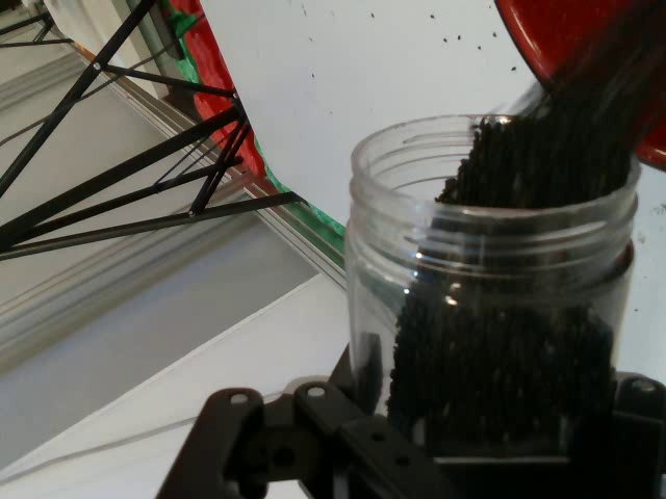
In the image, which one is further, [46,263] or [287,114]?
[46,263]

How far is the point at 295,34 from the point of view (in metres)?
0.564

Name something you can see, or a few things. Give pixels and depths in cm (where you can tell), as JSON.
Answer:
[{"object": "red bowl", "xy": [567, 35], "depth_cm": 23.3}, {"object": "jar", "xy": [489, 313]}]

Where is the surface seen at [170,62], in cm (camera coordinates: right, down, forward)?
(-33.2, -38.3, 129.4)

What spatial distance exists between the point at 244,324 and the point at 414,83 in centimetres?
61.9

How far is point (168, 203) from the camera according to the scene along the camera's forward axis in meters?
1.276

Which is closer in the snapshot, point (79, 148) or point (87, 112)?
point (79, 148)

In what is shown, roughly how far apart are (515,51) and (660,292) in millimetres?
147

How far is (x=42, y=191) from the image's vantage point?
5.328 feet

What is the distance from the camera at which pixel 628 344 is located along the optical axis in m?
0.379

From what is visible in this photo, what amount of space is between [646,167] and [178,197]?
3.657 feet

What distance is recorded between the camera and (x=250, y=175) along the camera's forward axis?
1.202m

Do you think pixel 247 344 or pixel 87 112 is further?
pixel 87 112

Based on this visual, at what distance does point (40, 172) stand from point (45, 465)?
1.075m

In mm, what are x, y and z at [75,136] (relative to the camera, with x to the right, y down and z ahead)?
(-745, -329, 1839)

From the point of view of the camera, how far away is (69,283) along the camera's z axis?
3.569 ft

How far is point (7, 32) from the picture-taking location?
2.424 metres

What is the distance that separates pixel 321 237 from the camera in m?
0.962
